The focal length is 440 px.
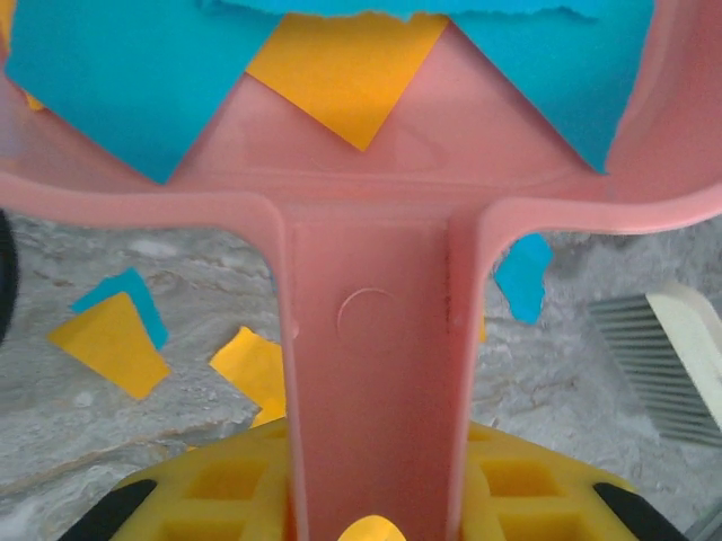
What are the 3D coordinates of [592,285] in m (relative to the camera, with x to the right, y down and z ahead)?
(0.244, 0.016, 0.474)

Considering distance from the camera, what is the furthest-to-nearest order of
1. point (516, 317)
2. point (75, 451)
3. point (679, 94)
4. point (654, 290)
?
point (516, 317) → point (654, 290) → point (75, 451) → point (679, 94)

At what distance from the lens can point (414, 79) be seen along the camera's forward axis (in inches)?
3.54

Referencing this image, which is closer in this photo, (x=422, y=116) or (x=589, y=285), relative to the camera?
(x=422, y=116)

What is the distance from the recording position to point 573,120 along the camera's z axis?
9.0cm

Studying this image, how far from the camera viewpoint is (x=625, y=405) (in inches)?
17.90

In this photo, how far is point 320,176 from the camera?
3.50 inches

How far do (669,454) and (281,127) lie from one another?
1.799 feet

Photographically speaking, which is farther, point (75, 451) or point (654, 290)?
point (654, 290)

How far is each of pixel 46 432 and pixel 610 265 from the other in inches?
21.04

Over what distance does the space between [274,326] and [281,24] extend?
287mm

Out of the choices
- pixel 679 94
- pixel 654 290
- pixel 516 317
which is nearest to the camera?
pixel 679 94

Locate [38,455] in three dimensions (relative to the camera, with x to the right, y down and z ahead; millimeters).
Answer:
(-212, 120, 283)

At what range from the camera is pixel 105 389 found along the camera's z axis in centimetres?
30.3

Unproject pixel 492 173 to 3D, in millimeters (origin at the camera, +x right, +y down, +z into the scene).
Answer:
(26, -20, 91)

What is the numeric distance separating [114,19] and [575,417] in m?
0.471

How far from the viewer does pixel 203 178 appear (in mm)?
87

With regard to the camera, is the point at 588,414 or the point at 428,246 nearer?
the point at 428,246

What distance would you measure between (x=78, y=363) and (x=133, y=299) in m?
0.055

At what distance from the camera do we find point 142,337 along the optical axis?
1.039 ft

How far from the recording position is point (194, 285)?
338 millimetres

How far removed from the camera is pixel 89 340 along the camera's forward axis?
304 mm
